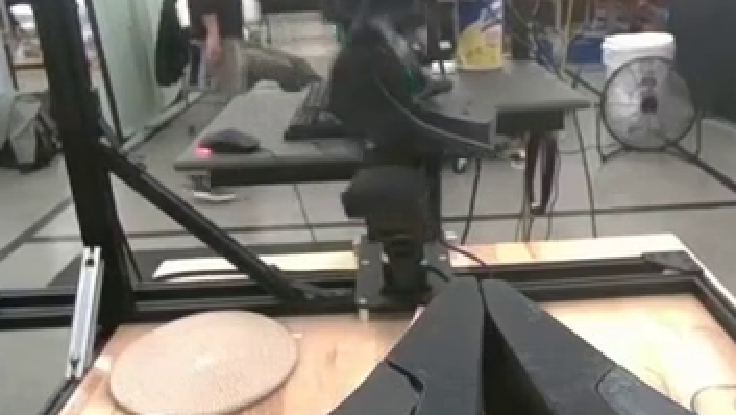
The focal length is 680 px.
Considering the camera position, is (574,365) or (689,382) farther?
(689,382)

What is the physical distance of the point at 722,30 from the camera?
13.075 feet

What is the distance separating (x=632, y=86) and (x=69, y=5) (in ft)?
12.26

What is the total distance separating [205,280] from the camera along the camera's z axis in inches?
34.85

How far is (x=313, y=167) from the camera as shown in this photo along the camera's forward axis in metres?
1.12

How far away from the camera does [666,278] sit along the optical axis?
0.81 metres

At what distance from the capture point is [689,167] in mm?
3597

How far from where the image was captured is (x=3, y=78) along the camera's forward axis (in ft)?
14.37

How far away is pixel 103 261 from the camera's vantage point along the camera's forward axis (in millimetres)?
810

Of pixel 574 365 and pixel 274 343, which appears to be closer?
pixel 574 365

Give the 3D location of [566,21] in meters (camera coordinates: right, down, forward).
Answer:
(1.499, -1.403, 4.968)

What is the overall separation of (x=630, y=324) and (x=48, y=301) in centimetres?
69.3

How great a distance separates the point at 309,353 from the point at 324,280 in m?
0.14

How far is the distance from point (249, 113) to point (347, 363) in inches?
31.06

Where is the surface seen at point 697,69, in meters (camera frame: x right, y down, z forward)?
(2.155, -0.900, 4.242)

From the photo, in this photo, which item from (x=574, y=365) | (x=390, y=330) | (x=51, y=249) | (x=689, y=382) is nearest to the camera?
(x=574, y=365)

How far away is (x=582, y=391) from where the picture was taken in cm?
6.7

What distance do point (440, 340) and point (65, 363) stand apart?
0.76 meters

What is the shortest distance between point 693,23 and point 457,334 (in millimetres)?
4846

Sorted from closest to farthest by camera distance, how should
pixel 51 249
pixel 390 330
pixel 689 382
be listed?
pixel 689 382 < pixel 390 330 < pixel 51 249

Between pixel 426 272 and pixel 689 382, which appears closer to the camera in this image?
pixel 689 382

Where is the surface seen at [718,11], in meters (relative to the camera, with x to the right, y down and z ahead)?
(2.177, -1.218, 4.005)

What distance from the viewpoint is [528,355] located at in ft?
0.25
